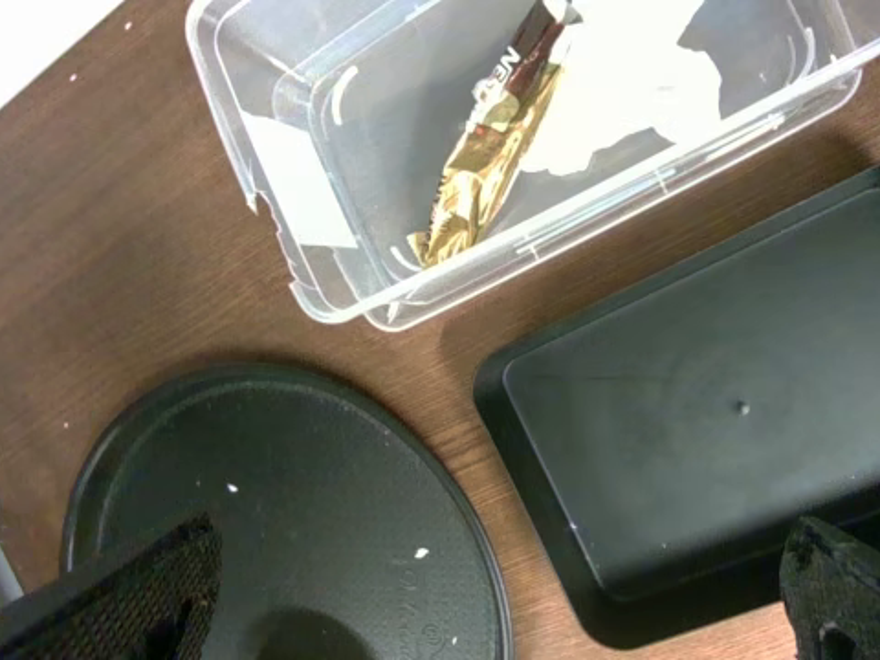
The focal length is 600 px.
Which side edge of the frame is the shallow black rectangular tray at [818, 376] farthest from: left or right? Return JSON. Answer: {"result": "left"}
To retreat from the shallow black rectangular tray at [818, 376], should a gripper at the image's centre head left or right in the picture? Return JSON. Answer: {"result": "left"}
